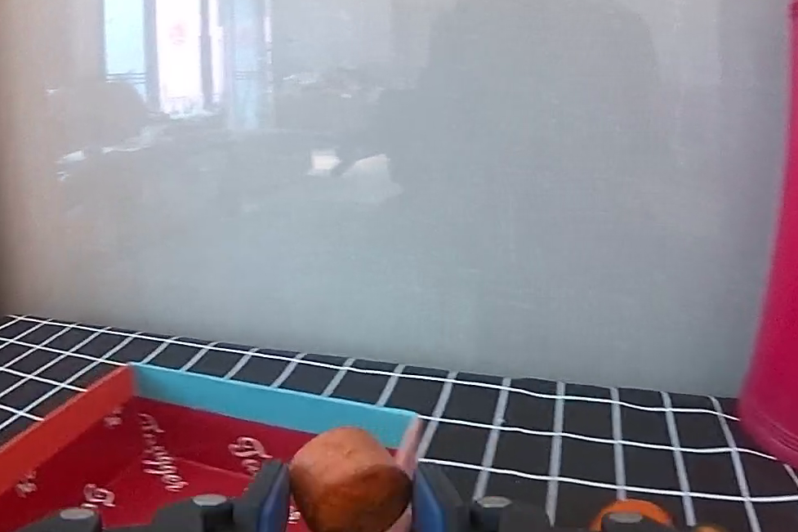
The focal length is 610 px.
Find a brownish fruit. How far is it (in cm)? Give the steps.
Pixel: (349, 490)
Edges: (304, 520), (389, 452)
Size in pixels = √((389 - 304)² + (520 - 452)²) = 109 px
Real size ≈ 2.3 cm
Depth = focal length · real size / size in pixels = 610 · 2.3 / 109 = 12.9 cm
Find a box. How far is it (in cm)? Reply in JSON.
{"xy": [145, 439], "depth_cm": 34.1}
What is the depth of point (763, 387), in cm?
33.2
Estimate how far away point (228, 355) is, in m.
0.476
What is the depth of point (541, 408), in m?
0.392
